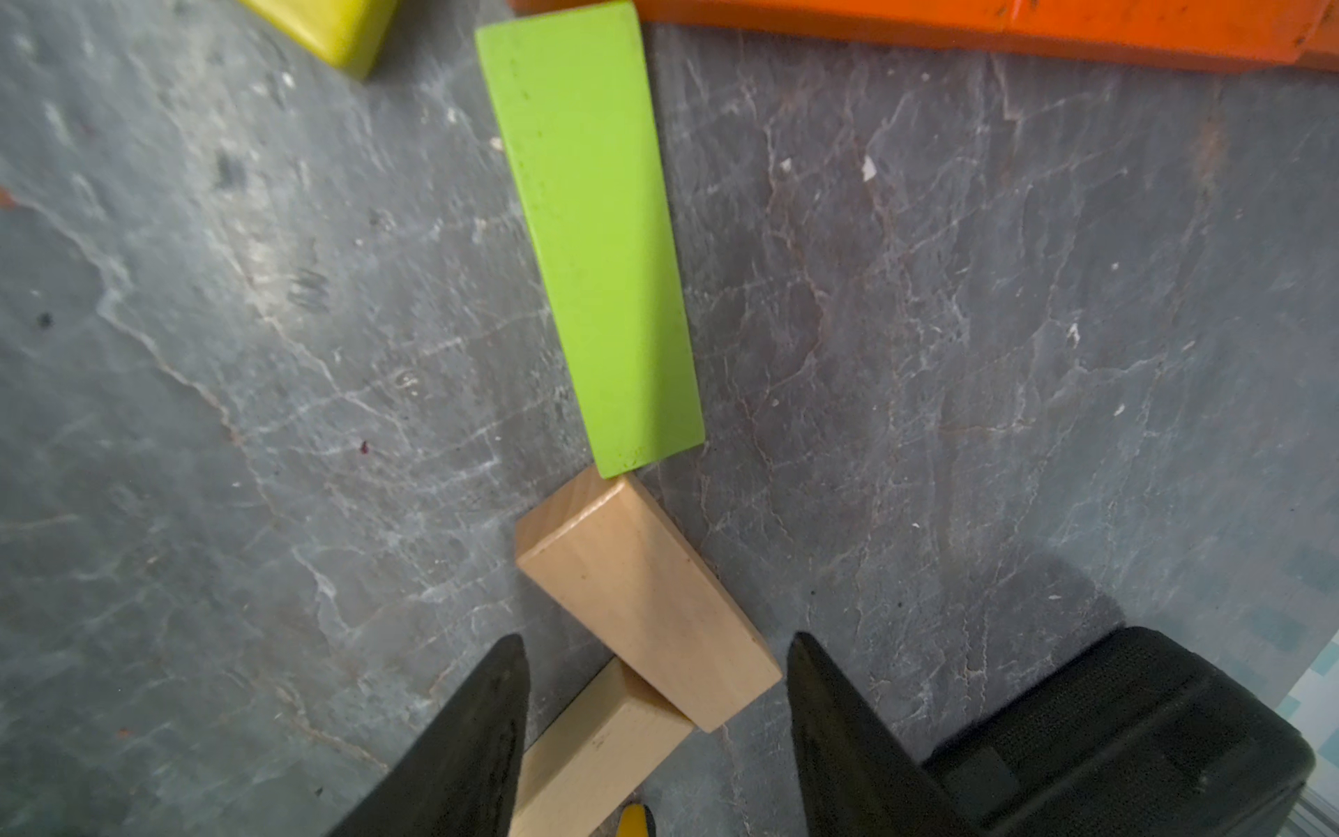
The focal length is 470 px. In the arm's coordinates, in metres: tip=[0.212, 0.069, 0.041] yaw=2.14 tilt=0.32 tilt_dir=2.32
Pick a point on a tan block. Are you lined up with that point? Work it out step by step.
Tan block: pixel (644, 602)
Spot straight below the gripper: (633, 593)
Error right in the picture ≈ 0.002 m
Error up in the picture ≈ -0.004 m
Picture right, in the arm's axes = (cos(yaw), sin(yaw)) = (cos(2.14), sin(2.14)) = (-0.539, 0.842)
Picture up, in the arm's axes = (-sin(yaw), cos(yaw)) = (-0.842, -0.539)
Move = error right × picture right + error up × picture up = 0.002 × (-0.539, 0.842) + (-0.004) × (-0.842, -0.539) = (0.002, 0.004) m
New position = tip + move = (0.212, 0.069) + (0.002, 0.004) = (0.214, 0.073) m
Distance to move = √(0.002² + 0.004²) = 0.004 m
Lined up (within 0.02 m)? 0.004 < 0.02, so yes
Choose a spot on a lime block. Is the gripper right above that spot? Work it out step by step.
Lime block: pixel (593, 231)
Spot straight below the gripper: (633, 593)
Error right in the picture ≈ -0.006 m
Error up in the picture ≈ 0.078 m
Picture right, in the arm's axes = (cos(yaw), sin(yaw)) = (cos(2.14), sin(2.14)) = (-0.539, 0.842)
Picture up, in the arm's axes = (-sin(yaw), cos(yaw)) = (-0.842, -0.539)
Move = error right × picture right + error up × picture up = -0.006 × (-0.539, 0.842) + 0.078 × (-0.842, -0.539) = (-0.062, -0.047) m
New position = tip + move = (0.212, 0.069) + (-0.062, -0.047) = (0.150, 0.022) m
Distance to move = √((-0.062)² + (-0.047)²) = 0.078 m
Lined up (within 0.02 m)? 0.078 ≥ 0.02, so no
